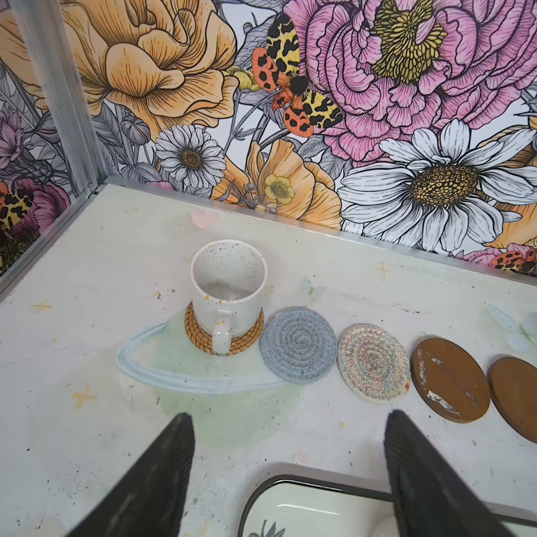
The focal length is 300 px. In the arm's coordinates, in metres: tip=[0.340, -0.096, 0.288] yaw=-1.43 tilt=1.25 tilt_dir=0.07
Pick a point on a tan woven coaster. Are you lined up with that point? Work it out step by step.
Tan woven coaster: at (202, 340)
Where the gripper would land if lowered vertically: (233, 528)
Offset right in the picture ≈ -0.063 m
Offset up in the picture ≈ 0.176 m
Picture right, in the arm's axes = (cos(yaw), sin(yaw)) = (cos(-1.43), sin(-1.43)) = (0.140, -0.990)
Picture up, in the arm's axes = (-sin(yaw), cos(yaw)) = (0.990, 0.140)
Move = offset right * picture right + offset up * picture up = -0.063 * (0.140, -0.990) + 0.176 * (0.990, 0.140) = (0.165, 0.087) m
New position = tip + move = (0.340, -0.096) + (0.165, 0.087) = (0.505, -0.009) m
Length of the move = sqrt(0.165^2 + 0.087^2) = 0.187 m
Lined up (within 0.02 m)? 0.187 >= 0.02, so no
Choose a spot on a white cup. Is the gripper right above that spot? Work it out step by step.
White cup: at (228, 267)
Where the gripper would land if lowered vertically: (233, 528)
Offset right in the picture ≈ -0.041 m
Offset up in the picture ≈ 0.251 m
Picture right, in the arm's axes = (cos(yaw), sin(yaw)) = (cos(-1.43), sin(-1.43)) = (0.140, -0.990)
Picture up, in the arm's axes = (-sin(yaw), cos(yaw)) = (0.990, 0.140)
Move = offset right * picture right + offset up * picture up = -0.041 * (0.140, -0.990) + 0.251 * (0.990, 0.140) = (0.243, 0.076) m
New position = tip + move = (0.340, -0.096) + (0.243, 0.076) = (0.583, -0.020) m
Length of the move = sqrt(0.243^2 + 0.076^2) = 0.255 m
Lined up (within 0.02 m)? 0.255 >= 0.02, so no
